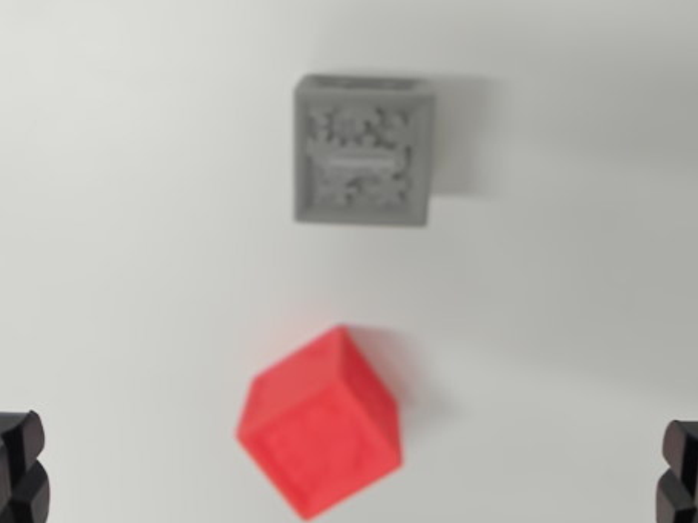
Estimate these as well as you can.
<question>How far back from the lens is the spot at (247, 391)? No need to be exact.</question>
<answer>0.40 m</answer>
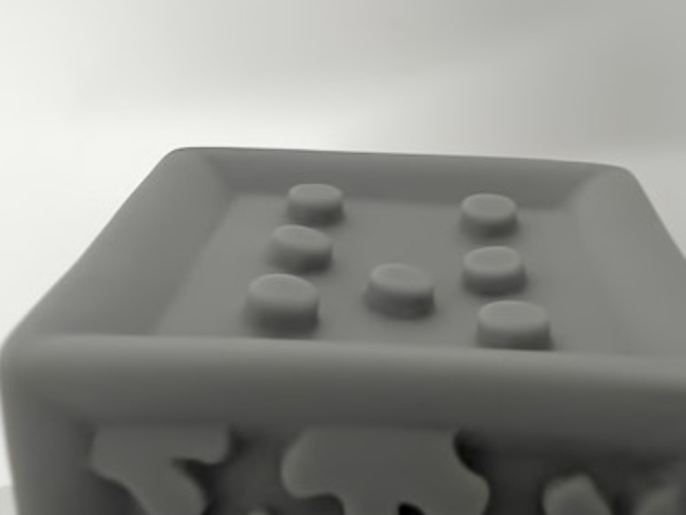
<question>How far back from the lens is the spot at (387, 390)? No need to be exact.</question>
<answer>0.07 m</answer>
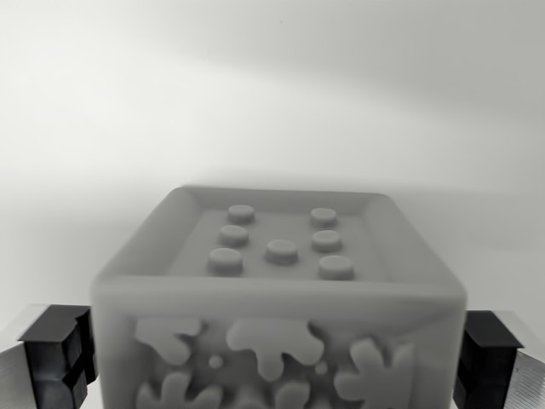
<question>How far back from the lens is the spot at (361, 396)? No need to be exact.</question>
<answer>0.07 m</answer>
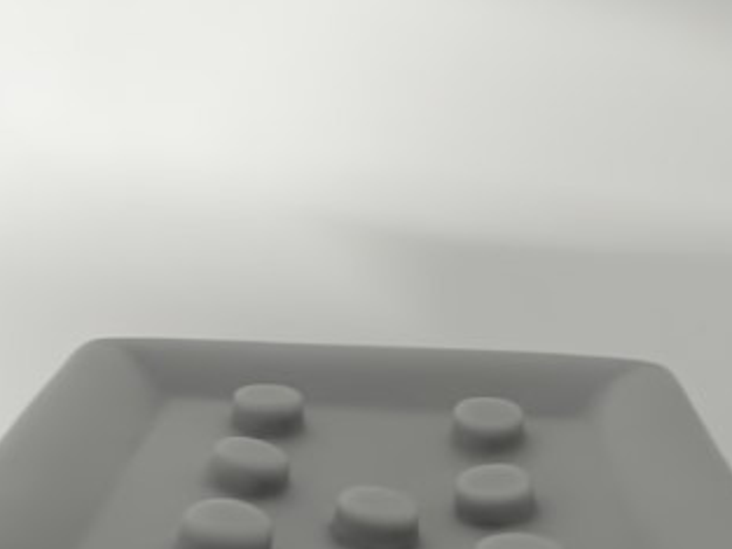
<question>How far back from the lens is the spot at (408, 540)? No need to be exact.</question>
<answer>0.08 m</answer>
